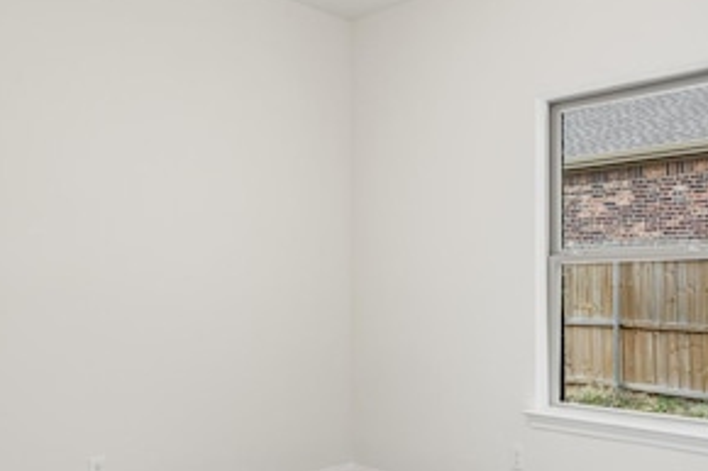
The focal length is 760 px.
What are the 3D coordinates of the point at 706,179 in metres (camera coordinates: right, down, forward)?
(1.44, -0.23, 2.92)

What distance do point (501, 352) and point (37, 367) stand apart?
6.47 feet

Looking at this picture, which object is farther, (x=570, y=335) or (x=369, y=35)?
(x=369, y=35)

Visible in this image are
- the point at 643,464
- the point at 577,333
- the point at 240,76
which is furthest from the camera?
the point at 240,76

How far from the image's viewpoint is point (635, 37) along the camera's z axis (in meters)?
3.03

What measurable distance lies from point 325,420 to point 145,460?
101 cm

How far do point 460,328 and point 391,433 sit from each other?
2.57ft

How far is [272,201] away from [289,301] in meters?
0.54

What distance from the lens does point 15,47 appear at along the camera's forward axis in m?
3.39

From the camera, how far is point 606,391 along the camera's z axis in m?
3.28

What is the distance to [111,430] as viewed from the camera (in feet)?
11.7

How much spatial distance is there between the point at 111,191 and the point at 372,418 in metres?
1.79

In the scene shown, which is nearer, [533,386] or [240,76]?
[533,386]

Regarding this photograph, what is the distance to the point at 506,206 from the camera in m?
3.55

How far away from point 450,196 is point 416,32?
3.05ft

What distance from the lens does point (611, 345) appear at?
3269mm

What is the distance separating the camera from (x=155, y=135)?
376 centimetres

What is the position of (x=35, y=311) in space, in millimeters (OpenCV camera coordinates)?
(-1259, 316, 3391)

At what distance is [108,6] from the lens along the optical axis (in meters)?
3.66

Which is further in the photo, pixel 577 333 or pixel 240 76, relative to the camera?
pixel 240 76

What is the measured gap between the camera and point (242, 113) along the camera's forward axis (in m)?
4.06

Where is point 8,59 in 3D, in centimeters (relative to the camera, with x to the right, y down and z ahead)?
(-133, -69, 337)

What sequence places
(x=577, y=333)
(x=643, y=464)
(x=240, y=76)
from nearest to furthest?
(x=643, y=464), (x=577, y=333), (x=240, y=76)
